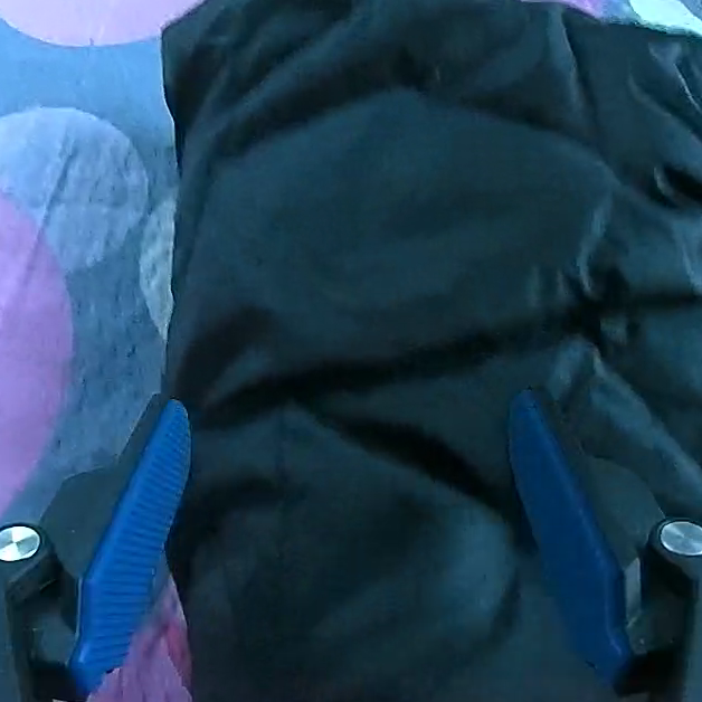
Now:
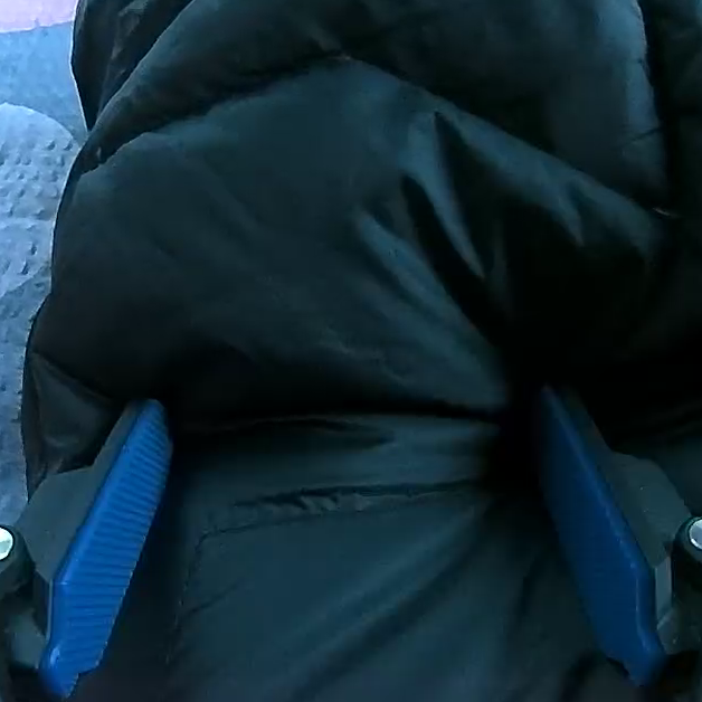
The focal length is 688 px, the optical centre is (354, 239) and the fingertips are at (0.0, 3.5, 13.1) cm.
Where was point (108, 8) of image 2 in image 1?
[219, 50]
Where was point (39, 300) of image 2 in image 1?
[121, 268]
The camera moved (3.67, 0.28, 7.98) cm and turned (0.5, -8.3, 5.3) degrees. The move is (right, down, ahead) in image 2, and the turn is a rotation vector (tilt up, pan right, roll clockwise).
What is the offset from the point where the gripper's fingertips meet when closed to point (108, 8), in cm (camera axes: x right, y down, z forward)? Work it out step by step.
Same point in image 1: (219, 50)
Lens distortion: large, but it mostly cancels out here
With the camera's turn undone = (219, 50) rotated by (-0.5, 8.3, -5.3) degrees = (304, 68)
Shift in x = 304 - 108 = 196 px
Pixels from centre = 304 - 354 = -50 px
Depth = (focal length × move right - pixels from centre × move ahead) / shift = (688 × 3.67 - (-50) × 7.98) / 196 = (2524.96 - (-399)) / 196 = 2923.96 / 196 = 14.9 cm
Right of the camera ≈ -5.8 cm
Down from the camera ≈ -5.5 cm
From the fingertips = (right, down, depth) - fingertips = (-5.8, -5.5, 14.9) - (0.0, 3.5, 13.1) = (-5.8, -9.0, 1.8) cm
Is that point where the fingertips would close? no
